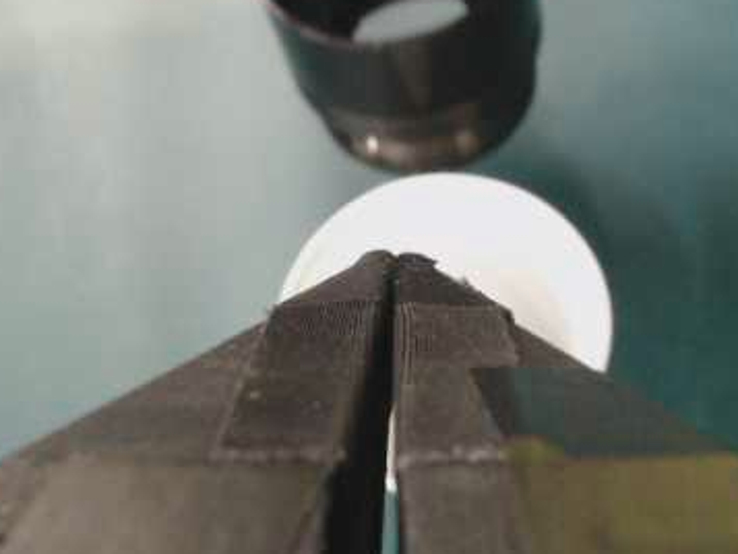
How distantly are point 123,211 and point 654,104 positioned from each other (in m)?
0.171

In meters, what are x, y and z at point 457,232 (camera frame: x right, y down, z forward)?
(0.022, -0.011, 0.326)

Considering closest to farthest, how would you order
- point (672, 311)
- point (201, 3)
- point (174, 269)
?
point (672, 311)
point (174, 269)
point (201, 3)

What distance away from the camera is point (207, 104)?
43.2 centimetres

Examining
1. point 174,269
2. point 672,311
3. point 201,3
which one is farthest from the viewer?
point 201,3

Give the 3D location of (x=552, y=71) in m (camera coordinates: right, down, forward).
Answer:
(0.059, -0.066, 0.411)

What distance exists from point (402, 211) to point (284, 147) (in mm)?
100

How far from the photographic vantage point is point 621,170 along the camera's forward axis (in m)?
0.389

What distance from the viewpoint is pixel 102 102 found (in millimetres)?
442

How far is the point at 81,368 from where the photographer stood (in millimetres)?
393

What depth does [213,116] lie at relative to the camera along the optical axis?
1.409ft

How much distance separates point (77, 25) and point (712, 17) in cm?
21.8

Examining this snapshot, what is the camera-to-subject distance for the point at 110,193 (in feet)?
1.386

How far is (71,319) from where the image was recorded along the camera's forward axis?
402mm

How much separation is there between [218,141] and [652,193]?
0.140 m

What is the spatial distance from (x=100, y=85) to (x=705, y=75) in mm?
201

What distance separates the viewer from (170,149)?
42.7 cm

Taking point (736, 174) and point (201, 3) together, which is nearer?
point (736, 174)

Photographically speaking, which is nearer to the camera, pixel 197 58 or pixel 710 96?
pixel 710 96

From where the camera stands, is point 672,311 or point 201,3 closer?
point 672,311

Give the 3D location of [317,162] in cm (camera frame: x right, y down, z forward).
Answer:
(-1.6, -3.6, 41.2)

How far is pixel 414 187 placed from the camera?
322 mm
